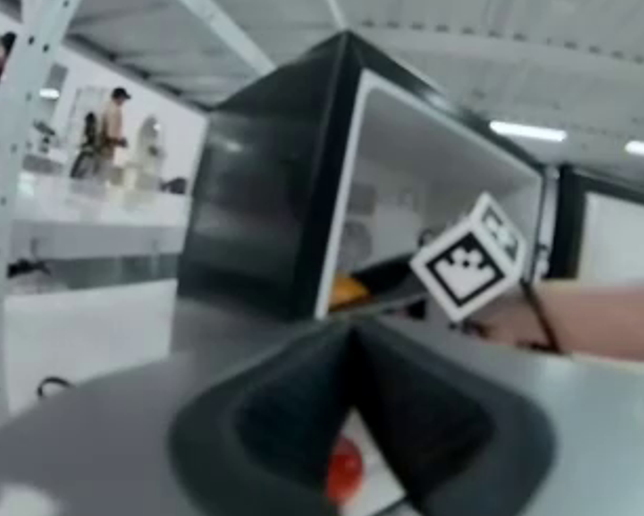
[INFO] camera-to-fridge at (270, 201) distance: 23.3 cm
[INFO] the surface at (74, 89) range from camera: 289.6 cm
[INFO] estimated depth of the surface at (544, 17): 154.7 cm
